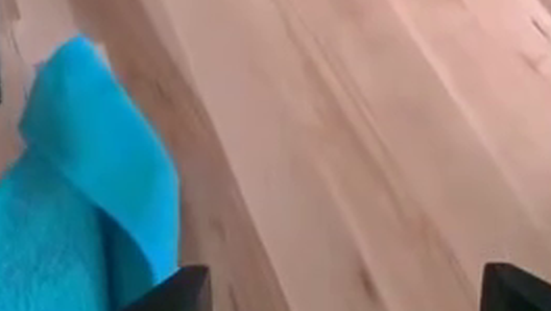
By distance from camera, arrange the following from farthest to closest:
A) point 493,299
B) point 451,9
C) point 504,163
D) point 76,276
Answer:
point 451,9, point 504,163, point 76,276, point 493,299

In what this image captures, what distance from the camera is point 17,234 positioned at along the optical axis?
1.095ft

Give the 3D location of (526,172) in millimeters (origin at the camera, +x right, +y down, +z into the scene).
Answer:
(137, 9, 364)

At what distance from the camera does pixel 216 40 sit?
420mm

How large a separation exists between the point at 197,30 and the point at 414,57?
0.441ft

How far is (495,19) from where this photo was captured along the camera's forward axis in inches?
16.71

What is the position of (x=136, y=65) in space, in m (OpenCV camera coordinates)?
(-0.083, -0.054, 0.411)

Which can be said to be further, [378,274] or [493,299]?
[378,274]

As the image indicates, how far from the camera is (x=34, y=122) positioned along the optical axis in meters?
0.351

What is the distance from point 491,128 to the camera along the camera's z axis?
0.380 meters

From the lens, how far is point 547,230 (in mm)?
346

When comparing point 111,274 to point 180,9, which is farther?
point 180,9

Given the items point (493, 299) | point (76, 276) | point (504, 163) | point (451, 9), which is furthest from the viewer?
point (451, 9)

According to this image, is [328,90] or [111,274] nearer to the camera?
[111,274]

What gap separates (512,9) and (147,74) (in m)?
0.232

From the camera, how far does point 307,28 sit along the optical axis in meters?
0.424

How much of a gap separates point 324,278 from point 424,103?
0.124 m

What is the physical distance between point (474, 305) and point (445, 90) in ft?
0.430

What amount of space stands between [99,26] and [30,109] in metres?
0.095

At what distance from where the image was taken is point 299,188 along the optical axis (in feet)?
1.189

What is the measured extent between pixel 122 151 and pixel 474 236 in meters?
0.184

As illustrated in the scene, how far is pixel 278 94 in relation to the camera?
1.301ft

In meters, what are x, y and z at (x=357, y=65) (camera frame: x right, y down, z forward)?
(0.050, -0.053, 0.407)
